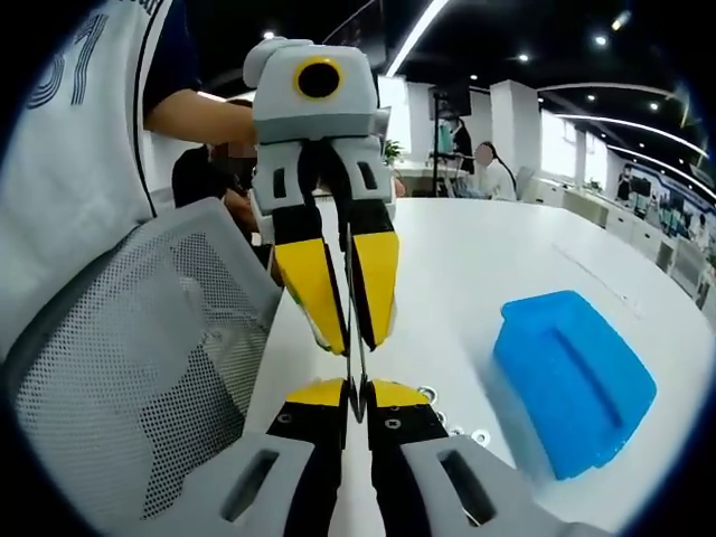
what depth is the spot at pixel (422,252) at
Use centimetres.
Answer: Approximately 40.3 cm
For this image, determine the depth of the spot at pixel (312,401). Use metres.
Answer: Approximately 0.083 m
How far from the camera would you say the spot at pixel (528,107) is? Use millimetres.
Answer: Approximately 2570 mm
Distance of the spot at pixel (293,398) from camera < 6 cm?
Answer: No
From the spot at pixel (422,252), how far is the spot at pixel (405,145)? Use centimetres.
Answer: Approximately 411.1 cm
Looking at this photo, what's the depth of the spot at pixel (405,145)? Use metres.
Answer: Approximately 3.759 m
